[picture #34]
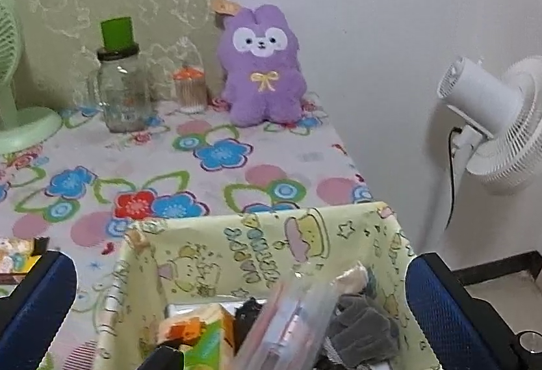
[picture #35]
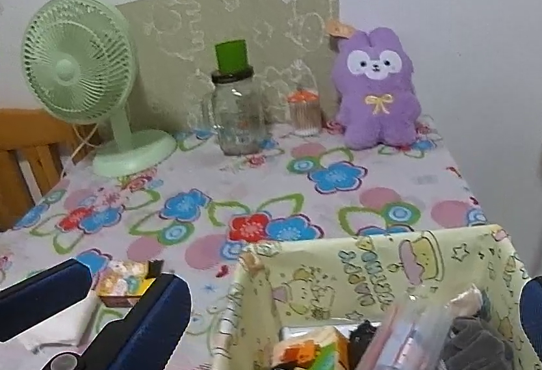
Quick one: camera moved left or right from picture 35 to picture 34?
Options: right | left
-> right
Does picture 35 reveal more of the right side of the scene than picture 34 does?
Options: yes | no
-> no
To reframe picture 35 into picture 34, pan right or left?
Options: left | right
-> right
